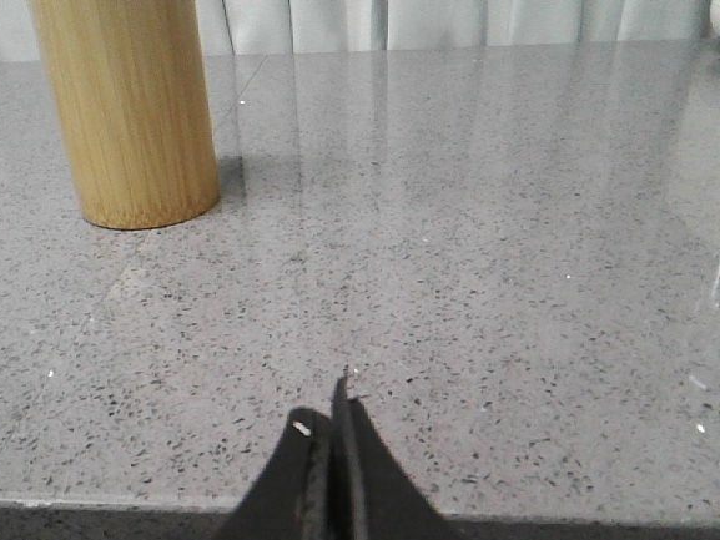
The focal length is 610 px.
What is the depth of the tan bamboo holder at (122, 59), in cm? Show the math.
Actual span ≈ 7.5 cm
Edges: (60, 118), (206, 97)
Span in the image = sqrt((206 - 60)^2 + (118 - 97)^2) = 148 px
Depth = focal length * actual span / span in the image = 610 * 7.5 / 148 = 30.9 cm
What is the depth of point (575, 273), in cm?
27.9
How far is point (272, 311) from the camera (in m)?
0.265
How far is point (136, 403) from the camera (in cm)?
21.9
